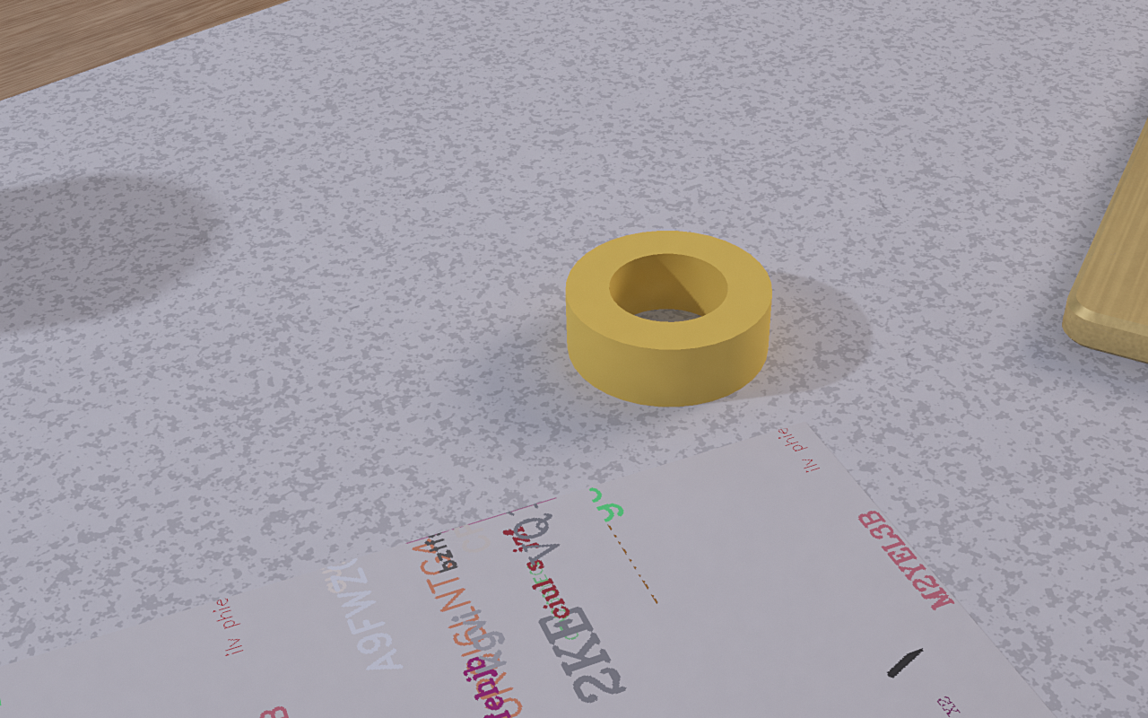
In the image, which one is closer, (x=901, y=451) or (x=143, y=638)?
(x=143, y=638)

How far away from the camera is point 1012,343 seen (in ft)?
1.300

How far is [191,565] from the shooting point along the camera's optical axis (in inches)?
13.26

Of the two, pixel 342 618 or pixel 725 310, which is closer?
pixel 342 618

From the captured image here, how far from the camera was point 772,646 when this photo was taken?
313 mm

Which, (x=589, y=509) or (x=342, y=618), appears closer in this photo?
(x=342, y=618)

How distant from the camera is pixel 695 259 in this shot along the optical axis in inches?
15.73

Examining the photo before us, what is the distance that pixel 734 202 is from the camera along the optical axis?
1.499 ft

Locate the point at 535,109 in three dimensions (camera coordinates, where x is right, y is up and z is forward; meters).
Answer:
(-0.013, 0.088, 0.509)

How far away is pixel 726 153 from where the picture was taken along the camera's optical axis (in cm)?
48.1

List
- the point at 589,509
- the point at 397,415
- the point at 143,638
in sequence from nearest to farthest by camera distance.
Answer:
the point at 143,638, the point at 589,509, the point at 397,415

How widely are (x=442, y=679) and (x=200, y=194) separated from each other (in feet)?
0.729

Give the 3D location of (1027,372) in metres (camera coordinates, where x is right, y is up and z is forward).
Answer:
(0.121, -0.003, 0.386)

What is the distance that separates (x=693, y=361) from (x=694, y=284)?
4.1 cm

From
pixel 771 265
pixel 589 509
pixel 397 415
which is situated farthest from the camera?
pixel 771 265

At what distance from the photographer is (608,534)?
341 mm

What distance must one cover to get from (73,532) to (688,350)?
157 mm

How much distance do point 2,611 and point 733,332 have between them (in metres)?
0.188

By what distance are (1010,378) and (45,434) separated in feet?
0.835

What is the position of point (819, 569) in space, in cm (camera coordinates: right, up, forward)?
(5.6, -4.8, 33.1)

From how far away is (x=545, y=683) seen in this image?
1.006 feet

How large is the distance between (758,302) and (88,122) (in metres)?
0.263

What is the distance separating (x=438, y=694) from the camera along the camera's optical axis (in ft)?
1.001
